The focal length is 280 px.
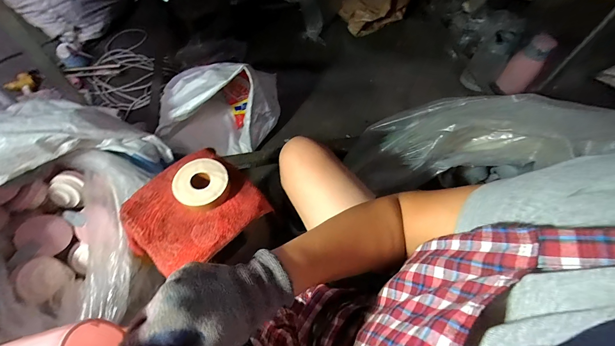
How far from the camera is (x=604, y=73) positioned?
1371 millimetres

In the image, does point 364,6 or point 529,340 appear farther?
point 364,6

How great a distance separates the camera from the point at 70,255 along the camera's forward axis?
625mm

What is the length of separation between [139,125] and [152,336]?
41.21 inches

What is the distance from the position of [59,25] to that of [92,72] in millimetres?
313

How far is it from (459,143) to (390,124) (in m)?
0.172

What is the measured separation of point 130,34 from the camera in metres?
1.393

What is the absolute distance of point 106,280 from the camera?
1.734 feet

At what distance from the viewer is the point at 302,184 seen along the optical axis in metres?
0.509

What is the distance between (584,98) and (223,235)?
1588 mm

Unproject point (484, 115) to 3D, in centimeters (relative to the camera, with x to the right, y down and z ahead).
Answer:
(34.0, -11.1, 54.8)

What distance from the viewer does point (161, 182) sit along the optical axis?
0.571m

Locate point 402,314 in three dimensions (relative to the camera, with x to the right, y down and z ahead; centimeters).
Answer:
(7.9, 11.8, 23.8)

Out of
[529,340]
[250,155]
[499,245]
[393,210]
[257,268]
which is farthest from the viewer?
[250,155]

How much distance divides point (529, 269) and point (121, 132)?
0.743 meters

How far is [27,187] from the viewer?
60.3cm

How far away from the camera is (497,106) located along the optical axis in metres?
0.562

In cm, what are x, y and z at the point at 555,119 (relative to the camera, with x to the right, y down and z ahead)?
(42.7, -9.2, 49.0)

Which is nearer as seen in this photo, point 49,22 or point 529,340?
point 529,340

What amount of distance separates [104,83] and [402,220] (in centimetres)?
142.4

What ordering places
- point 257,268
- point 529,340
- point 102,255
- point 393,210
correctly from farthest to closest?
point 102,255 > point 393,210 > point 257,268 > point 529,340

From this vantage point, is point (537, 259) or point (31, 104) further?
point (31, 104)

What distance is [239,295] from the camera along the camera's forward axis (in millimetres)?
231
